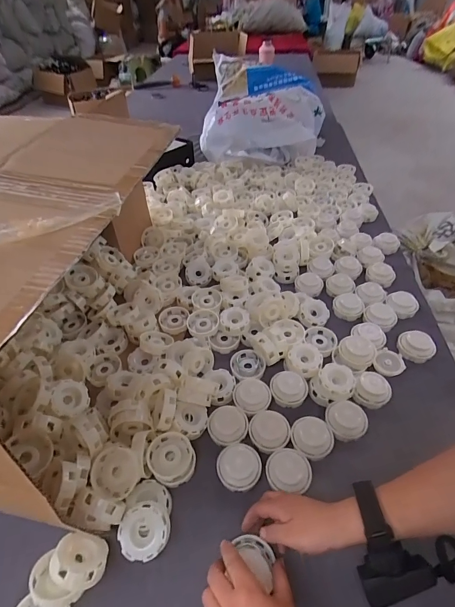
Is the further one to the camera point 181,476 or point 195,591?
point 181,476

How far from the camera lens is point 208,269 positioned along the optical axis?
82.4 cm

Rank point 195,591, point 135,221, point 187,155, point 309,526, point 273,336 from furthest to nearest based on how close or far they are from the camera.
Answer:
point 187,155 > point 135,221 > point 273,336 > point 195,591 > point 309,526

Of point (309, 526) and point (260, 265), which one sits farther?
point (260, 265)

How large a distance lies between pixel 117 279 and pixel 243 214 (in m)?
0.405

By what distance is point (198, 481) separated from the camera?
19.86 inches

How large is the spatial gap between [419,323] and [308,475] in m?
0.408

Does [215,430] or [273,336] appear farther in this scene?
[273,336]

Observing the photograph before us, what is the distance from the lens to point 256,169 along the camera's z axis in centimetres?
116.2

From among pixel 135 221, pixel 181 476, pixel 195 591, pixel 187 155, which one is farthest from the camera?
pixel 187 155

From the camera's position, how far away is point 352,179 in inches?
45.01

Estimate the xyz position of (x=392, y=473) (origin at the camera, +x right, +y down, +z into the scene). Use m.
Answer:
(0.250, 0.258, 0.511)

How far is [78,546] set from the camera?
0.434 meters

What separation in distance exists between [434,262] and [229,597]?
911 mm

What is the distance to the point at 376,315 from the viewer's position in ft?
2.311

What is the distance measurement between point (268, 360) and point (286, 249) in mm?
315

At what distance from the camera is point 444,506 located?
1.119ft

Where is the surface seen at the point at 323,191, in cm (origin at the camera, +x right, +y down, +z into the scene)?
(31.8, -37.1, 111.1)

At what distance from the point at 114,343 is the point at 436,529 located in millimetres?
575

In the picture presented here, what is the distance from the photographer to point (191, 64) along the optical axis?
2.016 m

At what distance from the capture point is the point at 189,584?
1.393 ft

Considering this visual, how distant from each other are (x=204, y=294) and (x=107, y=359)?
0.244m

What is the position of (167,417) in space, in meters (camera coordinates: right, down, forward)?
(-0.092, 0.172, 0.510)
